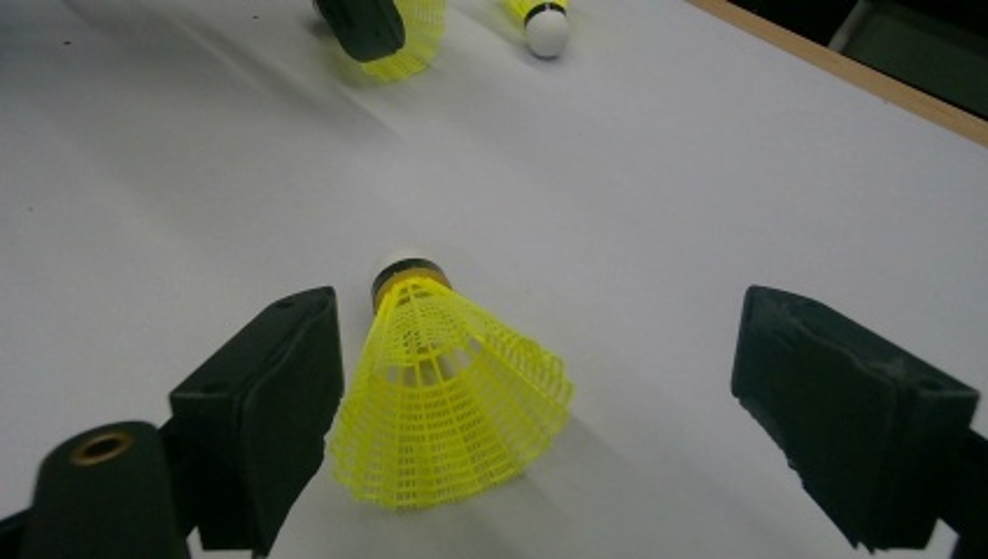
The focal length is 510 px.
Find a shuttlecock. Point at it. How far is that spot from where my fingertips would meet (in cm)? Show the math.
Where the fingertips would meet: at (533, 308), depth ≈ 11.2 cm
Shuttlecock: at (455, 413), depth ≈ 16.3 cm
Ahead = object depth - fingertip depth = 16.3 - 11.2 = 5.1 cm
Right of the fingertips ≈ -2.1 cm
Down from the fingertips ≈ 3.7 cm
Total distance = sqrt(ahead^2 + right^2 + down^2) = sqrt(5.1^2 + (-2.1)^2 + 3.7^2) = 6.6 cm
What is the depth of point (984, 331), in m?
0.225
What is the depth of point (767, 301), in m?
0.085
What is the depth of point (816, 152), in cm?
29.6
